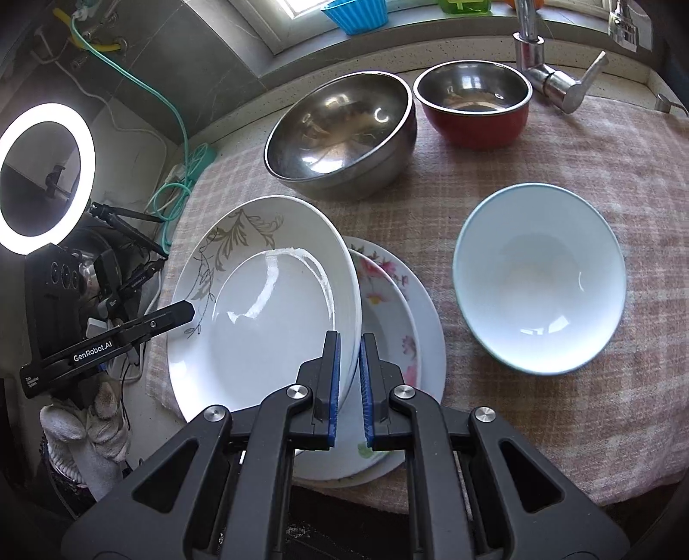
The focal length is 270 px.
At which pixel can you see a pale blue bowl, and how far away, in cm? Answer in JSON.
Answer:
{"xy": [538, 280], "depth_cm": 14.0}

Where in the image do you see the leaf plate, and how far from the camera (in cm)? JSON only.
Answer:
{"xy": [262, 310], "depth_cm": 18.3}

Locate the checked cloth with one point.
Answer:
(560, 430)

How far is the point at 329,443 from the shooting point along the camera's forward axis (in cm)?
6.5

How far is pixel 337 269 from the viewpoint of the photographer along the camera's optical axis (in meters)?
0.154

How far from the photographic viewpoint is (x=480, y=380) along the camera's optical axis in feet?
0.512

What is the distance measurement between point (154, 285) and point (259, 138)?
1.223 feet

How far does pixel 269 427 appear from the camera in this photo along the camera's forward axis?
0.061 m

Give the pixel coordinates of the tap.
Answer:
(555, 77)

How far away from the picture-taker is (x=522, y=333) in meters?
0.136

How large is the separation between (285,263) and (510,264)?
6.03 inches

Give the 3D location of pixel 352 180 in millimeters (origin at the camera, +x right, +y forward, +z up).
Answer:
(5, 185, 66)

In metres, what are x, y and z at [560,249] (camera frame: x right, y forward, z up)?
(0.139, 0.129, 0.015)

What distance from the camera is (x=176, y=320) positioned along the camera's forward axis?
6.99 inches

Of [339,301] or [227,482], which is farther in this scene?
[339,301]

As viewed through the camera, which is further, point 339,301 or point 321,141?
point 321,141

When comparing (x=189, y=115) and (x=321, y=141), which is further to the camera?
(x=189, y=115)

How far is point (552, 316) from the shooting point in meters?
0.129

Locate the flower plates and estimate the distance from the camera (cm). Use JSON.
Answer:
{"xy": [400, 327], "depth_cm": 15.9}

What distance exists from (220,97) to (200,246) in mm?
453

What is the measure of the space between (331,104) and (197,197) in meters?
0.303

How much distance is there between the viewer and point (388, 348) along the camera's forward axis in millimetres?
160
